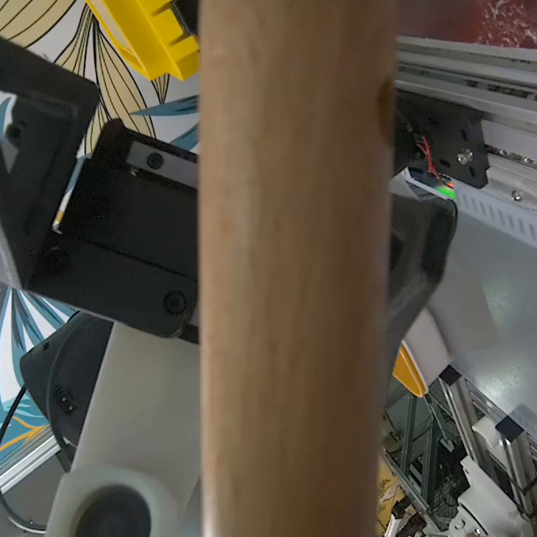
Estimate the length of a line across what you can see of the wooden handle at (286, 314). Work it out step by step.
Actual size: about 2.2 cm
Endpoints: (200, 313), (387, 316)
Size in pixels = sqrt((387 - 200)^2 + (316 - 313)^2) = 187 px
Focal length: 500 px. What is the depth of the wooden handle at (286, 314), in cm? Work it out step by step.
Distance from the camera = focal length * actual size / size in pixels = 500 * 2.2 / 187 = 5.9 cm
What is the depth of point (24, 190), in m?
0.148
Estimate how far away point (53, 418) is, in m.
0.229
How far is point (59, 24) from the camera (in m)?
0.592
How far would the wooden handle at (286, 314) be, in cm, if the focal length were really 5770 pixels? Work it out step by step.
Distance from the camera = focal length * actual size / size in pixels = 5770 * 2.2 / 187 = 67.9 cm
